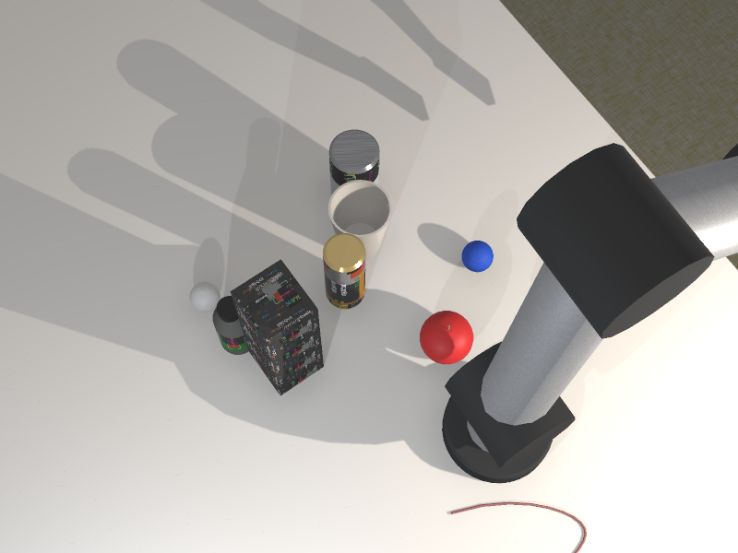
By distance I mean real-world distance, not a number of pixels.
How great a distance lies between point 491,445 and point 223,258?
46.6cm

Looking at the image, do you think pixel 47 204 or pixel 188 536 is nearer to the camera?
pixel 188 536

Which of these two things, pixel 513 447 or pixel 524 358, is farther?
pixel 513 447

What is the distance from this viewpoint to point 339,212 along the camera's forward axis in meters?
1.35

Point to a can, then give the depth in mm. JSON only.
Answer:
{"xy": [353, 158], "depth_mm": 1309}

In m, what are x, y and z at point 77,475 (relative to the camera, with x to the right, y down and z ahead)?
(-0.365, 0.249, 1.270)

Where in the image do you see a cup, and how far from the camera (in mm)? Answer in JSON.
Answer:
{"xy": [361, 212], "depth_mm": 1381}

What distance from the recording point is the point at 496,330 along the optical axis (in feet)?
4.43

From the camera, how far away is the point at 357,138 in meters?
1.32

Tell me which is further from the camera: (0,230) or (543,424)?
(0,230)

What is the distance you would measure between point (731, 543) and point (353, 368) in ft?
1.69

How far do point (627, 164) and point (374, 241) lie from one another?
0.58 metres

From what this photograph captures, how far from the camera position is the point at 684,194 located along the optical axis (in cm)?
80.4

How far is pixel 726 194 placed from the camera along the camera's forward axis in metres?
0.82

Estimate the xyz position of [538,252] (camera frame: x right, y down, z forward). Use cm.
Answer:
(13.6, -2.0, 81.6)

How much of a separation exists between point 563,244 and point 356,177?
1.882 ft

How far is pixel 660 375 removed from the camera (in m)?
1.33

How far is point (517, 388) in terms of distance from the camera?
1.03 meters

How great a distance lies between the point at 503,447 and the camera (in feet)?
3.71
